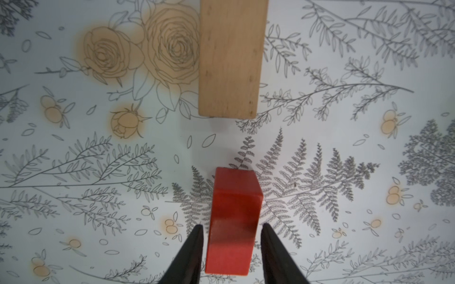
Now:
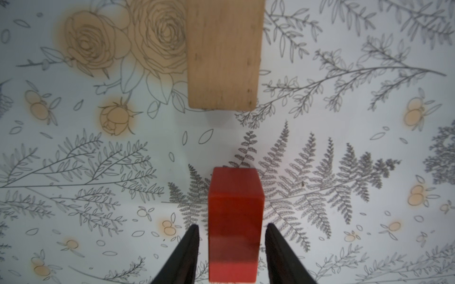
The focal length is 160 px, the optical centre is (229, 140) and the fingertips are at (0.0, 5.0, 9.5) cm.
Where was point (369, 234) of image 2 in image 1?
[354, 231]
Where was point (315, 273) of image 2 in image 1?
[306, 268]
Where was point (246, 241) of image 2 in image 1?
[243, 236]
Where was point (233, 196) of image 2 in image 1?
[235, 193]
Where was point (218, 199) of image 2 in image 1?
[219, 197]
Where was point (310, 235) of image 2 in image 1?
[301, 232]
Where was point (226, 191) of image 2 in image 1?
[227, 190]
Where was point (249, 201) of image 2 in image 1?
[248, 200]
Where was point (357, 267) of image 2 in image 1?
[343, 262]
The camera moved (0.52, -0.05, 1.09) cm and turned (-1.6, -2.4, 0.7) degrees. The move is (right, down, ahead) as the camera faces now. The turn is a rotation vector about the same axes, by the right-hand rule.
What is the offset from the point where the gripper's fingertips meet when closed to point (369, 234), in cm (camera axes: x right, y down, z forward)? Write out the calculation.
Match in image 1: (354, 231)
Lens distortion: small
With the camera's turn undone = (354, 231) rotated by (1.6, 2.4, -0.7) degrees = (364, 227)
Parallax in y = 227 - 234 = -7 px, too small to triangulate
Estimated depth ≈ 12.4 cm
Right of the camera ≈ 10.8 cm
Down from the camera ≈ 6.8 cm
From the fingertips = (right, down, depth) - fingertips = (10.8, 6.8, 12.4) - (0.0, 5.0, 9.5) = (10.8, 1.8, 2.9) cm
Between the fingers? no
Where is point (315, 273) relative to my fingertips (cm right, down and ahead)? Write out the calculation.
Match in image 1: (306, 268)
Lens distortion: small
With the camera's turn undone = (306, 268) rotated by (1.6, 2.4, -0.7) degrees = (314, 262)
Parallax in y = 262 - 273 = -11 px
Pixels from centre = 262 - 140 = 122 px
Depth = (focal length · move down - pixels from centre · move ahead) / parallax = (160 · (-0.05) - 122 · 1.09) / (-11) = (-8 - 132.98) / (-11) = -140.98 / (-11) = 12.8 cm
Right of the camera ≈ 6.8 cm
Down from the camera ≈ 10.0 cm
From the fingertips = (right, down, depth) - fingertips = (6.8, 10.0, 12.8) - (0.0, 5.0, 9.5) = (6.8, 5.0, 3.3) cm
Between the fingers? no
